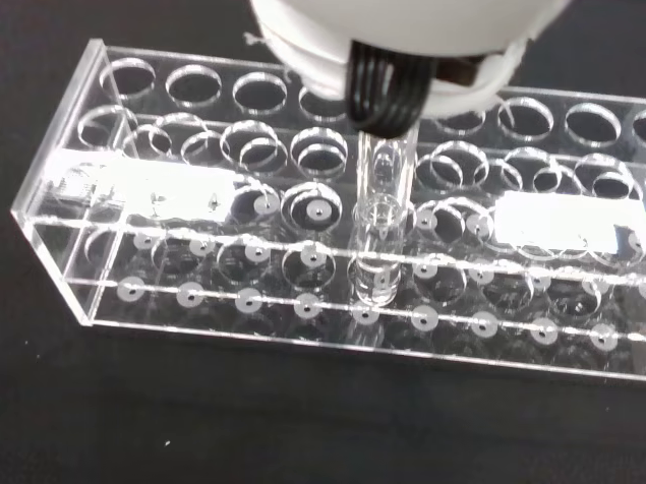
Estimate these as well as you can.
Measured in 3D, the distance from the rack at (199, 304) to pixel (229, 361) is 2.7 centimetres.
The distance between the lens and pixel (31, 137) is 29.7 centimetres.
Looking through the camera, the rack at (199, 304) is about 25.1 centimetres away.
